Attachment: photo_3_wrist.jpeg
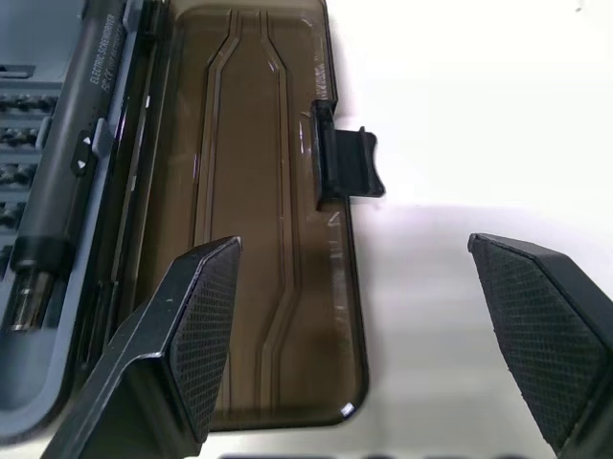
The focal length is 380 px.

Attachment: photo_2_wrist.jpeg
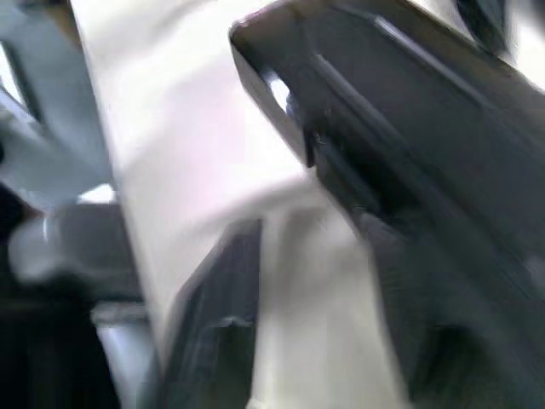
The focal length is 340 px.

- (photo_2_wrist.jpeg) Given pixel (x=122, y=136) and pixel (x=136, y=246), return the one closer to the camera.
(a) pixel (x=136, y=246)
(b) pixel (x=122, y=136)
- a
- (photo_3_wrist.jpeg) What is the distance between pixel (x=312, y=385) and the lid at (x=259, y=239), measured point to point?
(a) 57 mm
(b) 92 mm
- a
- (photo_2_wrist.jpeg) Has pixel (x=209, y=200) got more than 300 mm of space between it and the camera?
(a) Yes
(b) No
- b
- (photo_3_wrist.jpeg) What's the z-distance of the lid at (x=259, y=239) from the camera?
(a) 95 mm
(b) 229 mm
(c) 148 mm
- c
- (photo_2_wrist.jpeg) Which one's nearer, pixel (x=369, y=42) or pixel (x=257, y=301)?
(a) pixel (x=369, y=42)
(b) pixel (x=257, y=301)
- b
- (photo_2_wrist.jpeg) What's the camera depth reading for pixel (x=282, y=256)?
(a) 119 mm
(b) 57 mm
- a
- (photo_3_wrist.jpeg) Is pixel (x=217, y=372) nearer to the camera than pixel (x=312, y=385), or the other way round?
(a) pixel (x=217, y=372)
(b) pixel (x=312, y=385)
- a
